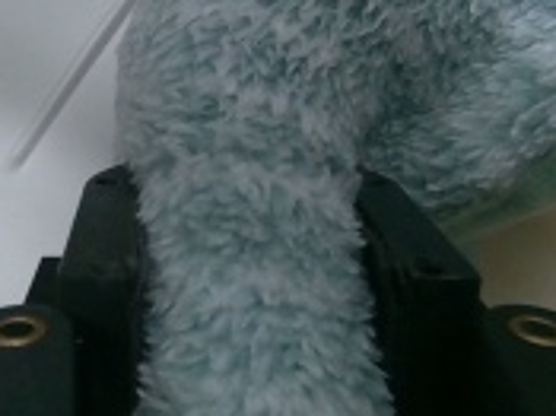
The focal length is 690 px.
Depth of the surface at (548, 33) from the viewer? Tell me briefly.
Somewhere near 94 mm.
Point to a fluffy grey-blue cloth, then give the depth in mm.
(389, 46), 91 mm
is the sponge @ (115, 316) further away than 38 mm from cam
This image doesn't seem to have a sponge in it.
